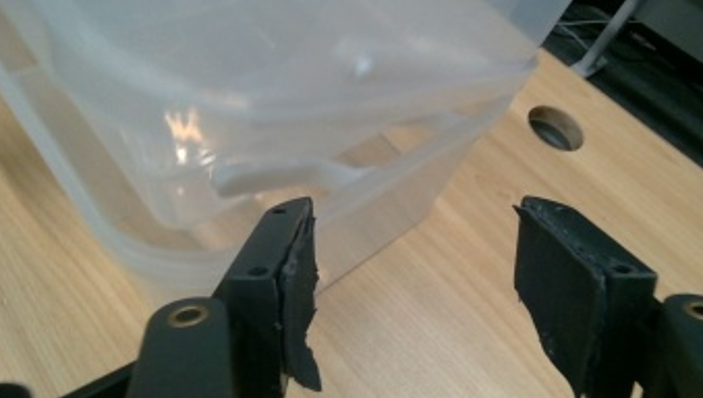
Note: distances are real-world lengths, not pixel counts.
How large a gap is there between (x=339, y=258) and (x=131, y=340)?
0.101 meters

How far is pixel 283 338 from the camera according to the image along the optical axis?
0.241ft

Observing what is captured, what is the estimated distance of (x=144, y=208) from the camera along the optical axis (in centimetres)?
24.7

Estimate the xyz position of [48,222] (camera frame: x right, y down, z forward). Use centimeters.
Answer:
(-15.1, 1.2, 23.3)

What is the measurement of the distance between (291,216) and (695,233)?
351 mm

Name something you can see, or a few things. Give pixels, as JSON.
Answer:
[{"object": "box", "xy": [254, 119]}]

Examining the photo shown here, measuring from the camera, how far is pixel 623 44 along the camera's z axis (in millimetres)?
1755

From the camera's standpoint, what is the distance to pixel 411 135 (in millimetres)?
309

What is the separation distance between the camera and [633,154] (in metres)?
0.356

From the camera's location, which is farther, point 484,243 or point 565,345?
point 484,243

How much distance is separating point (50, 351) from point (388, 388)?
0.150 metres

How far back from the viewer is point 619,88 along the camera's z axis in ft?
5.169

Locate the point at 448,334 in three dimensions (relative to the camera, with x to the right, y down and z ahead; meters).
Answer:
(0.052, 0.073, 0.238)

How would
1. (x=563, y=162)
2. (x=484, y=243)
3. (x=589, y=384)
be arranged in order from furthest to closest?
(x=563, y=162) → (x=484, y=243) → (x=589, y=384)

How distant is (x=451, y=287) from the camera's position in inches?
10.04

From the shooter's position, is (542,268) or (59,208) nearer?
(542,268)

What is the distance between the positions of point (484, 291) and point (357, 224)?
9.7cm

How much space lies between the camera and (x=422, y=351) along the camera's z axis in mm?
230
